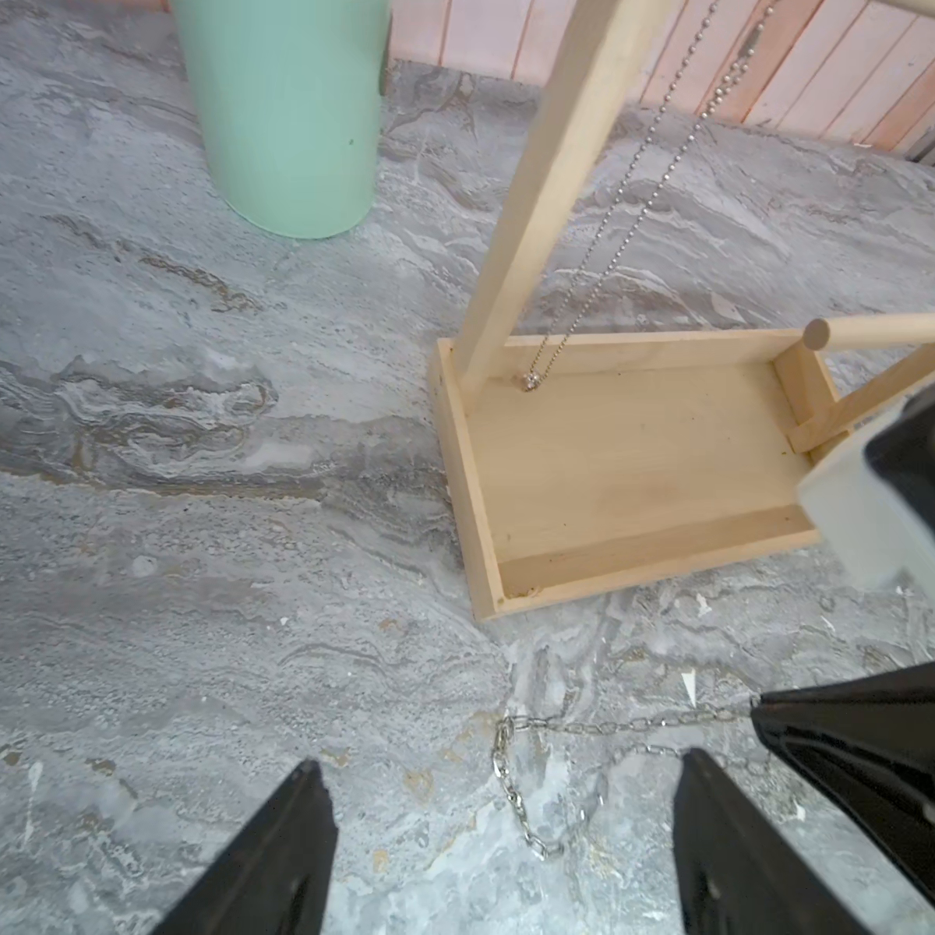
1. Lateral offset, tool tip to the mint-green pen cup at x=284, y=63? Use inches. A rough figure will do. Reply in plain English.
The lateral offset of the mint-green pen cup from the gripper fingertips is 4 inches left.
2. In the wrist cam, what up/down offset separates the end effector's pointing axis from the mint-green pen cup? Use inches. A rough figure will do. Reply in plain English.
Aligning the fingers with the mint-green pen cup, as seen in the wrist camera, takes a vertical move of 6 inches up.
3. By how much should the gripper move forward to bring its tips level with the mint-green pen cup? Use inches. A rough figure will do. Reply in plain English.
Ignoring sideways offset, the mint-green pen cup is ahead of the fingertips along the gripper's axis by 9 inches.
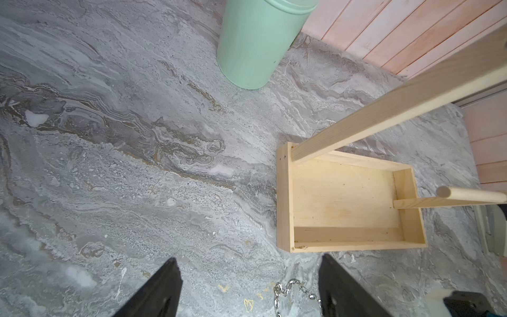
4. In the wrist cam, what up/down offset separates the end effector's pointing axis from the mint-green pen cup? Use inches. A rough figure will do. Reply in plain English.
Aligning the fingers with the mint-green pen cup, as seen in the wrist camera, takes a vertical move of 5 inches up.
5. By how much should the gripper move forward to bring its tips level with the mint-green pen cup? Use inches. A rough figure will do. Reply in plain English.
Ignoring sideways offset, the mint-green pen cup is ahead of the fingertips along the gripper's axis by 8 inches.
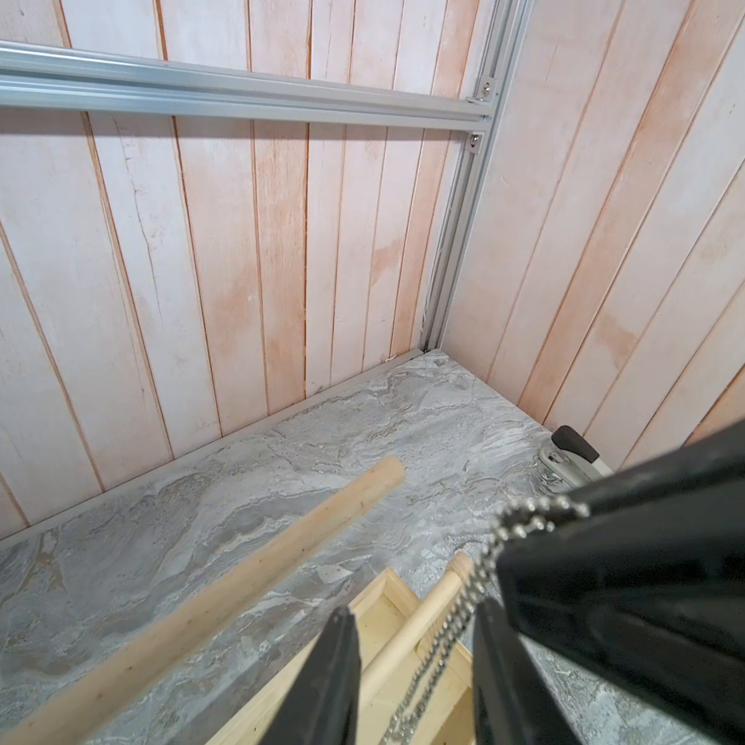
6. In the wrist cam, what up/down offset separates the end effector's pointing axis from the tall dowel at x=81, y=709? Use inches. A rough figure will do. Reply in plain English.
Aligning the fingers with the tall dowel at x=81, y=709, as seen in the wrist camera, takes a vertical move of 3 inches down.
